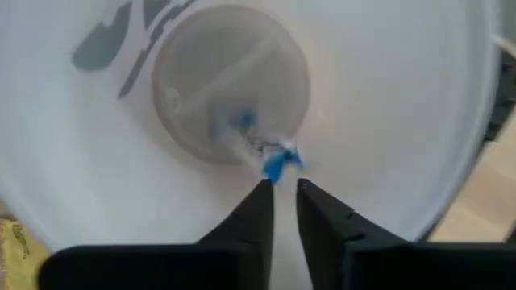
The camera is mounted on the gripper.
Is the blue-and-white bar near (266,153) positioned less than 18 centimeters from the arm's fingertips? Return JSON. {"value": true}
